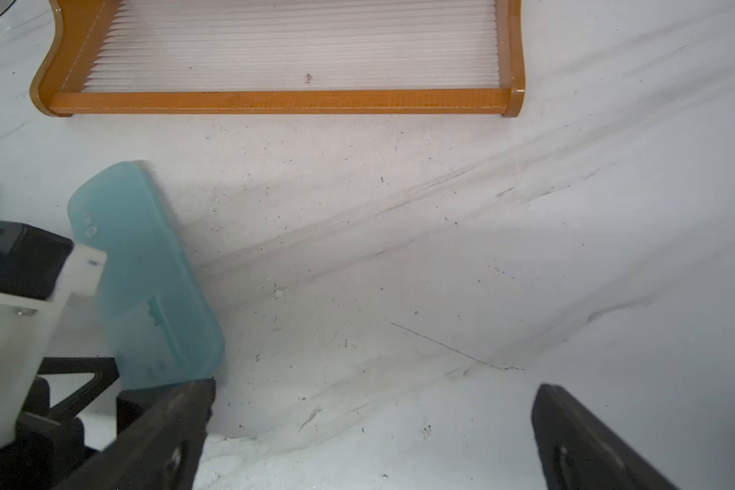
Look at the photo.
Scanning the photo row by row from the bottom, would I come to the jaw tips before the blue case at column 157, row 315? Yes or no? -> Yes
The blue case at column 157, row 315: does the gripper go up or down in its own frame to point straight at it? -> Down
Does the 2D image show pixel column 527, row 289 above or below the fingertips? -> Above
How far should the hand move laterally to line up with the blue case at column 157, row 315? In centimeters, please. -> Left: 17.5 centimeters
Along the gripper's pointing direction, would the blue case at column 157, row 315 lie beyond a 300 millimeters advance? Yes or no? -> No
